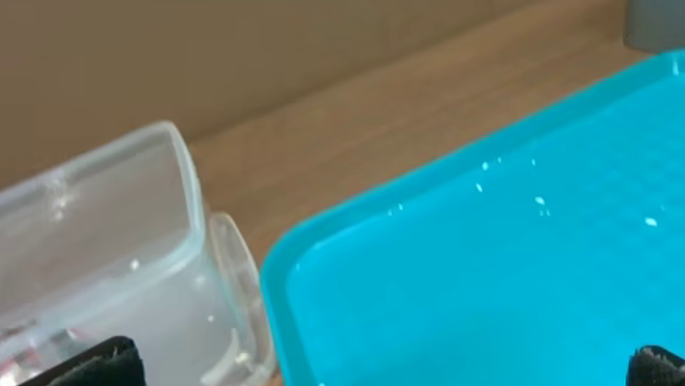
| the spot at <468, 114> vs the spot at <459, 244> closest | The spot at <459, 244>. |
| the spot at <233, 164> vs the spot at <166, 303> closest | The spot at <166, 303>. |
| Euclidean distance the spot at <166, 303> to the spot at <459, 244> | 18.4 centimeters. |
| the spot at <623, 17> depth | 51.8 centimeters. |
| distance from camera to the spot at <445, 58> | 57.8 centimeters. |
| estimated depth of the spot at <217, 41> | 57.0 centimeters. |
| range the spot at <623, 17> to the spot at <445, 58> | 19.6 centimeters. |
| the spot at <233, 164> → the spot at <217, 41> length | 14.4 centimeters. |
